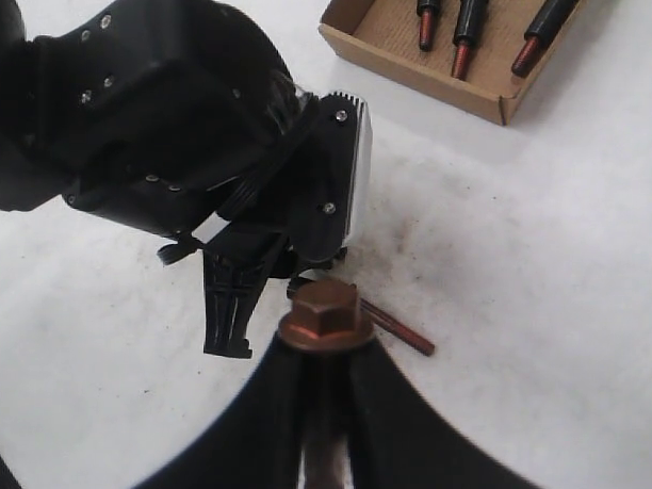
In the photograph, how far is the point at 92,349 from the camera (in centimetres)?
43.6

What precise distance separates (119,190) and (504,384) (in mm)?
247

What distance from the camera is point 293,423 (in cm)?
8.8

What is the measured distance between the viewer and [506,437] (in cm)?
31.4

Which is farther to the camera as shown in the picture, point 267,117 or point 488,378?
point 488,378

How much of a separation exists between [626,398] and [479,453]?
0.274 metres

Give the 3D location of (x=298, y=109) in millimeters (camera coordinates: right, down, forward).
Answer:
(-11, -54, 207)

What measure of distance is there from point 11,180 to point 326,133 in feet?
0.409

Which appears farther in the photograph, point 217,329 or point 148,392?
point 148,392

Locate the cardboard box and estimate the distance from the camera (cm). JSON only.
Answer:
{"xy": [410, 69], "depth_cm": 35.3}

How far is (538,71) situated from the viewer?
339 mm

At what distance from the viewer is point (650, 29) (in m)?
0.339

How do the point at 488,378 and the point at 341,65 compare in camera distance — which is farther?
the point at 341,65

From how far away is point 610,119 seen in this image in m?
0.335

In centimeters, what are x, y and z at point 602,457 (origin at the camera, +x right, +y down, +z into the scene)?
(15.2, 11.7, 29.5)

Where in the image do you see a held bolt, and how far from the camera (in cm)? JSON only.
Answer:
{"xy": [325, 312], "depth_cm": 9.9}

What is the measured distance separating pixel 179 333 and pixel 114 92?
0.280 m

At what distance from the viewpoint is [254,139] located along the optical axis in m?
0.183

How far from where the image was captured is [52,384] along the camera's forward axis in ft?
1.449
